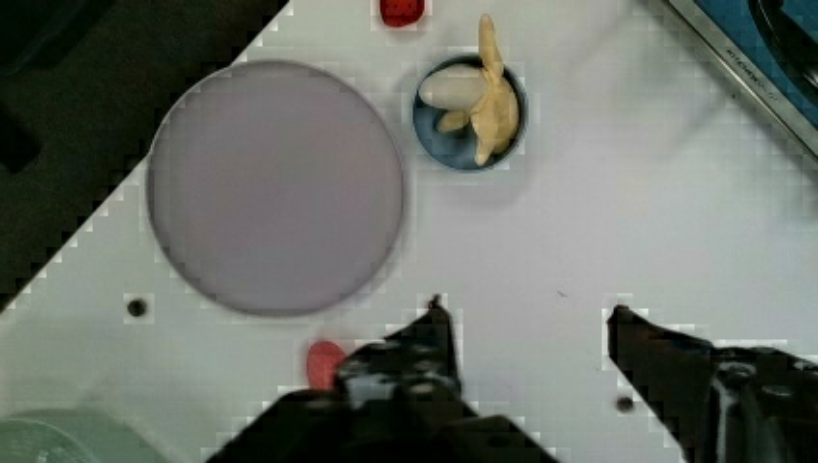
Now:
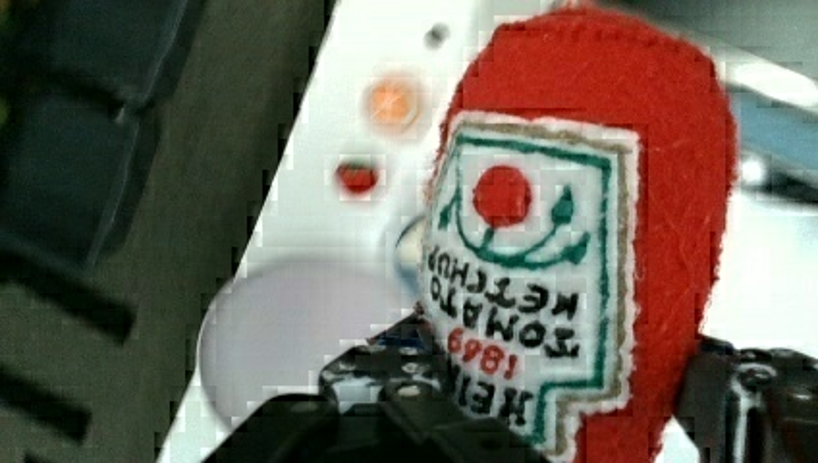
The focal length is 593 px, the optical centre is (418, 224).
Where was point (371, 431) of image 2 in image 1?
on the gripper
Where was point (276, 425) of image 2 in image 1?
on the gripper
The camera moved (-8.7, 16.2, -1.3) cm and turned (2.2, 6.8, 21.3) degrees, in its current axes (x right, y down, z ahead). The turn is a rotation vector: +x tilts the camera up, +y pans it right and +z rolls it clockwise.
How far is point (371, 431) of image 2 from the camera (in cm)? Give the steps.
Match in image 1: it moves with the camera, so can't triangulate
Estimated depth ≈ 10.4 cm
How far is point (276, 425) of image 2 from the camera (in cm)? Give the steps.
Match in image 1: it moves with the camera, so can't triangulate
Estimated depth ≈ 9.6 cm
